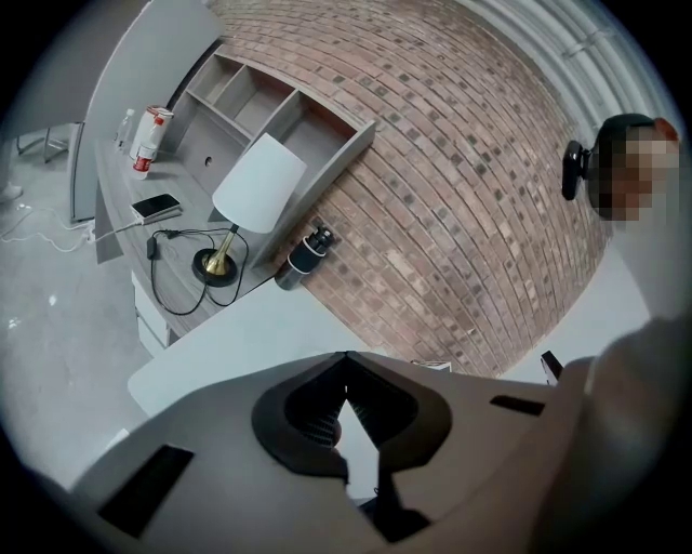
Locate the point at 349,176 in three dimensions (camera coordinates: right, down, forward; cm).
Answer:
(2.2, -33.4, 51.9)

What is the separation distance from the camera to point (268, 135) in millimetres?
238

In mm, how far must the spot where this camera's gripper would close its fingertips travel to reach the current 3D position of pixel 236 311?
382

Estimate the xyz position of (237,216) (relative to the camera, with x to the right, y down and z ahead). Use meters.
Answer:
(-0.207, -0.110, 0.278)

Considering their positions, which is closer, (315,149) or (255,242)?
(315,149)

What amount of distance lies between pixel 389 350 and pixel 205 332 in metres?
0.703

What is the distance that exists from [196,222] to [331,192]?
1.624ft

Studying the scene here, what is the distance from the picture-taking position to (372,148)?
0.479 metres

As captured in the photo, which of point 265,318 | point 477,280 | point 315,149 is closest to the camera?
point 265,318

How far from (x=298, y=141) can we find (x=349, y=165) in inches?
8.14

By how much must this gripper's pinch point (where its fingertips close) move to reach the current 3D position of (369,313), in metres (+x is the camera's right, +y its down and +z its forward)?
(0.099, 0.113, 0.552)

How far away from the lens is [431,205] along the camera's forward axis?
19.79 inches

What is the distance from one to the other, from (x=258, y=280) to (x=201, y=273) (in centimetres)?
19.6

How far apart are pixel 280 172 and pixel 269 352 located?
406mm

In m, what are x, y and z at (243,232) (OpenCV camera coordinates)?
(-0.404, -0.167, 0.595)

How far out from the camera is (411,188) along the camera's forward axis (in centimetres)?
49.9

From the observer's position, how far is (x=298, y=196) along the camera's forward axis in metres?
0.428

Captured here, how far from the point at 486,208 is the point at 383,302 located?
1.770 feet

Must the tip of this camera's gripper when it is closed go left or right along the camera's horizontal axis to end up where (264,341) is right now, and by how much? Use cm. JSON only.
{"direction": "left", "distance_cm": 20.7}

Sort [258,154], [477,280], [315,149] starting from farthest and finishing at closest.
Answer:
1. [477,280]
2. [315,149]
3. [258,154]

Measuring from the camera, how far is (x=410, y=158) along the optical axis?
1.532ft

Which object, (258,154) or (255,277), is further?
(255,277)

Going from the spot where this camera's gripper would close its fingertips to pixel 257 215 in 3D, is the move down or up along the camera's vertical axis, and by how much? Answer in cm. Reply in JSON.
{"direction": "up", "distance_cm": 17.1}

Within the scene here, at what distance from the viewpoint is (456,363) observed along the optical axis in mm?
679

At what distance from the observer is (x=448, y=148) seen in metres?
0.431

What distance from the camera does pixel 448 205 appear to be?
0.492 m

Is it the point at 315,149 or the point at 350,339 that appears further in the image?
the point at 350,339
